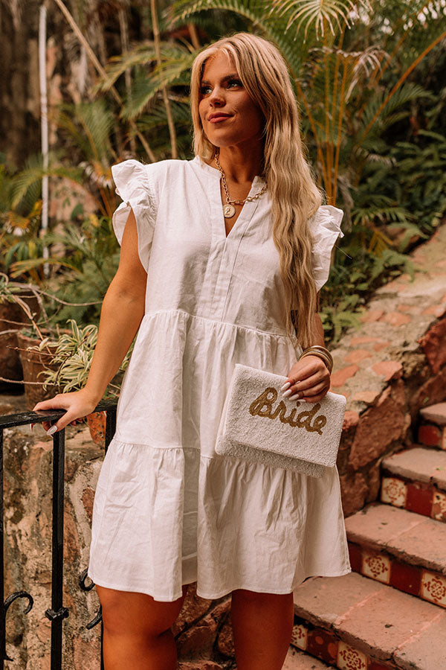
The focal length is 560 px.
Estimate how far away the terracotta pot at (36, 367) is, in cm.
222.1
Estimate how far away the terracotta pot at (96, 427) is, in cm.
189.8
